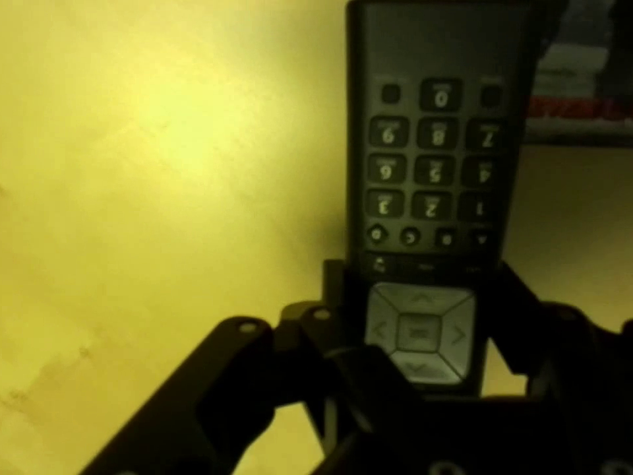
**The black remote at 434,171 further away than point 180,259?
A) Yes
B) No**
B

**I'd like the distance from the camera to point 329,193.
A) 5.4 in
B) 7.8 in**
B

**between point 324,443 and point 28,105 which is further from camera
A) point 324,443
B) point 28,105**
B

